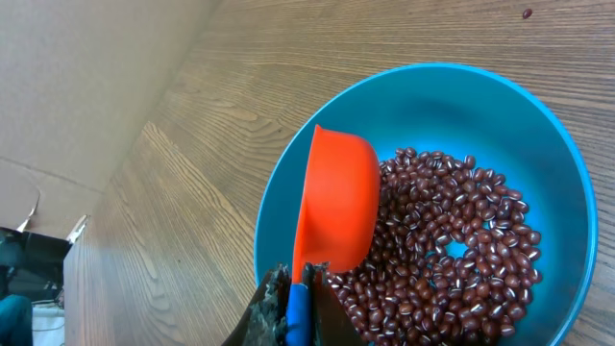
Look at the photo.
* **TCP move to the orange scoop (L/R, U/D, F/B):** Right by 12 mm, up by 11 mm, forward by 25 mm
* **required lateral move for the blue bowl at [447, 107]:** Right
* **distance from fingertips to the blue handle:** 22 mm
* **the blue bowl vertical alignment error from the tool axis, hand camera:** Up by 30 mm
